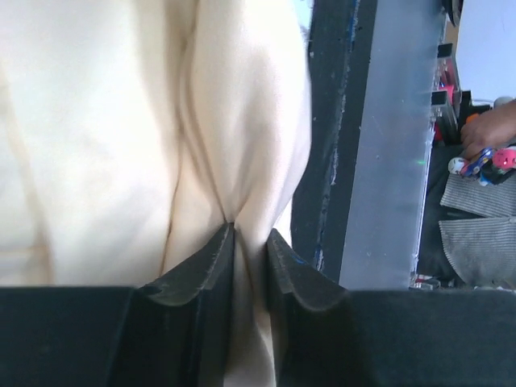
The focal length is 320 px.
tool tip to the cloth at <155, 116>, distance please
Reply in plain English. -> 2.7 in.
